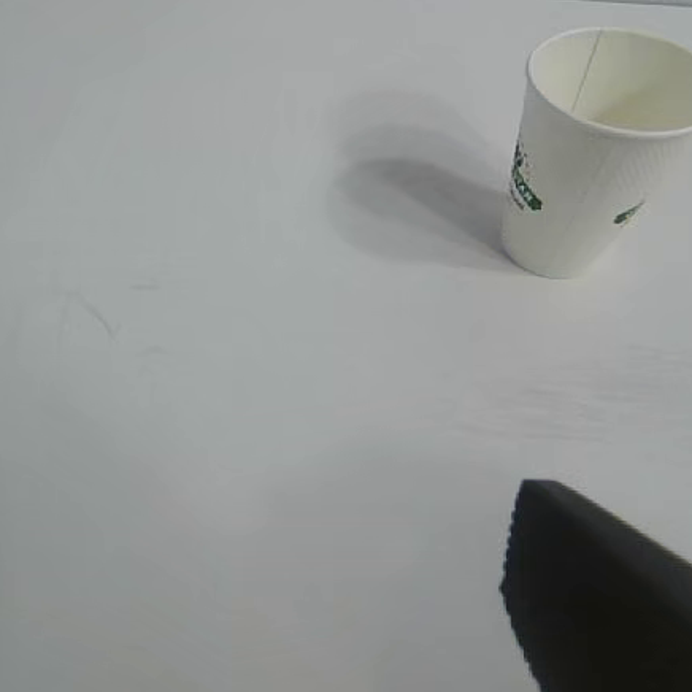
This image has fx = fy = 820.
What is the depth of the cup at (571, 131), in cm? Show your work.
Physical span ≈ 7.7 cm
Endpoints: (524, 94), (648, 192)
Apparent span = √((648 - 524)² + (192 - 94)²) = 158 px
Depth = focal length × physical span / apparent span = 820 × 7.7 / 158 = 40.0 cm
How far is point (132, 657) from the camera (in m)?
0.357
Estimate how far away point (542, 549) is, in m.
0.114
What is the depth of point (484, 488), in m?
0.402
